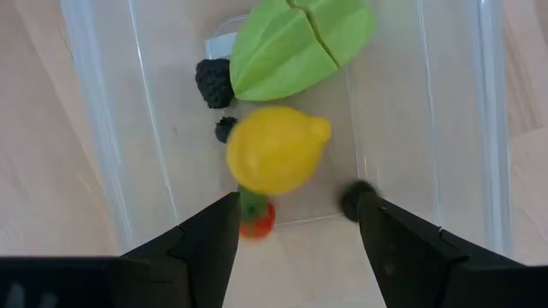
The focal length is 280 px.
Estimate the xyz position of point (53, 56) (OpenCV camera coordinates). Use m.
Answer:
(-0.133, -0.060, 0.163)

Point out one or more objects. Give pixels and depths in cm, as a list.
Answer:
- yellow lemon (276,149): 12.8 cm

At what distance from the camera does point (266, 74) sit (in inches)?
5.04

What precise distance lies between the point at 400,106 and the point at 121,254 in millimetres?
196

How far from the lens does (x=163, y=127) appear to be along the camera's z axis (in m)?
0.17

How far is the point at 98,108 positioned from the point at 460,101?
216 millimetres

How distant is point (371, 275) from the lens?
176mm

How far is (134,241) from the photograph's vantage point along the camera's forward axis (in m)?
0.18

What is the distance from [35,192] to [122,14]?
123 millimetres

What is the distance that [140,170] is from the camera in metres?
0.17

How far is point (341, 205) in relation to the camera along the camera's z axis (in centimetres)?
17.0

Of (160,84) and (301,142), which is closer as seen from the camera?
(301,142)

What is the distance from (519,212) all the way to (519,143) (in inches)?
1.70

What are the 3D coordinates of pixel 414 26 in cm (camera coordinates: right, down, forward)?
(7.9, -7.4, 15.6)

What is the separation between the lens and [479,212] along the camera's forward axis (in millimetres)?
169

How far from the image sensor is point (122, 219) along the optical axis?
0.571ft

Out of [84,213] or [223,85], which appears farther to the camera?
[84,213]
